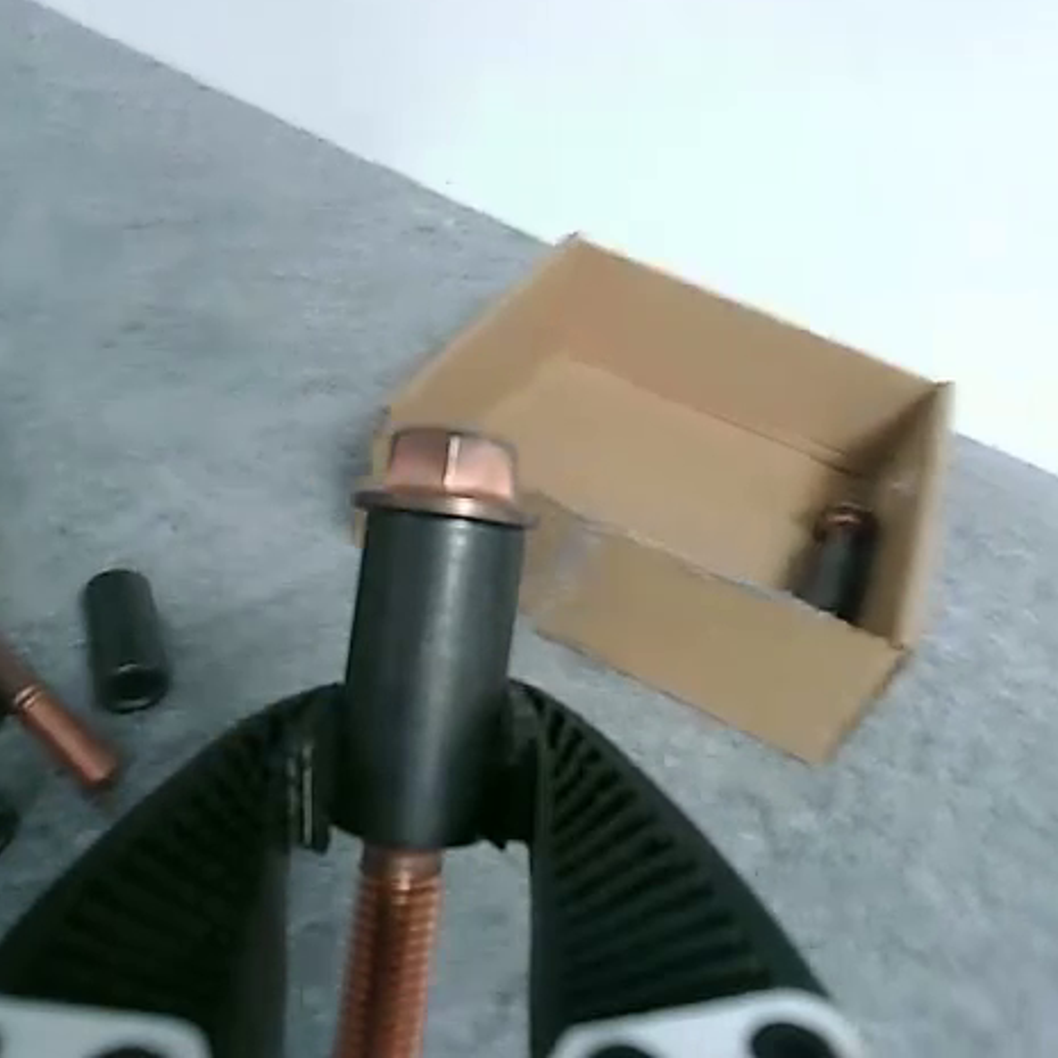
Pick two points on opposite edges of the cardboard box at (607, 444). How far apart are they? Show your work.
Physical size ≈ 14.8 cm
Edge pixels: (433, 361), (924, 595)
Apparent size = sqrt((924 - 433)^2 + (595 - 361)^2) = 544 px
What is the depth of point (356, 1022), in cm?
11.2
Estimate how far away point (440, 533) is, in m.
0.113
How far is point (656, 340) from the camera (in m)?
0.391
